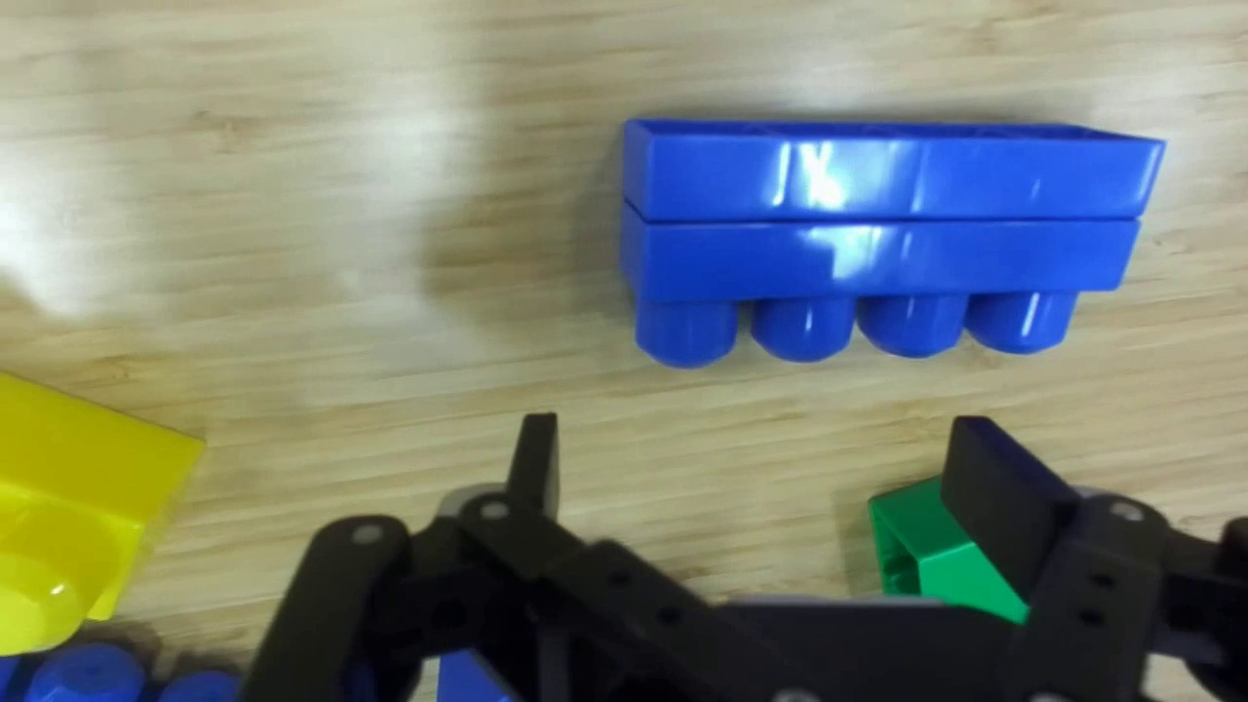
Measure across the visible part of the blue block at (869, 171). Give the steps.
Actual size ≈ 12.8 cm
Edges: (623, 171), (1156, 171)
Size in pixels = 1156 − 623 = 533 px
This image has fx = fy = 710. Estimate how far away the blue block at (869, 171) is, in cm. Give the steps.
Distance = focal length × actual size / size in pixels = 710 × 12.8 / 533 = 17.1 cm
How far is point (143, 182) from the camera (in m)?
0.166
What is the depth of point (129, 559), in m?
0.160
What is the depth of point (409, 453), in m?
0.207
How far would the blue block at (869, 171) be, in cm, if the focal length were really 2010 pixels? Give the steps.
Distance = focal length × actual size / size in pixels = 2010 × 12.8 / 533 = 48.3 cm
